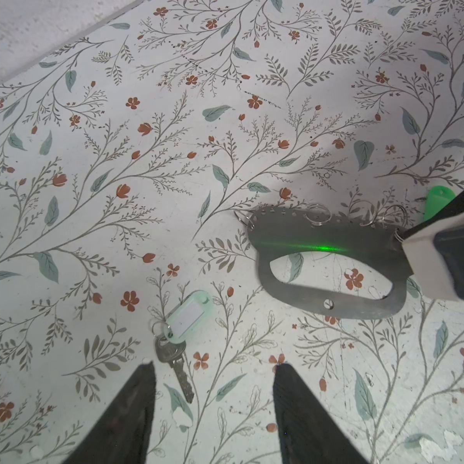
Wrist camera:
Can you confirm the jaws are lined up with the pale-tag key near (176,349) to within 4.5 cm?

no

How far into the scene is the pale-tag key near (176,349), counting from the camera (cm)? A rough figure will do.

approx. 22 cm

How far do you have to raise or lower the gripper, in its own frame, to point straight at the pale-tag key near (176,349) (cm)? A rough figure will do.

down by 9 cm

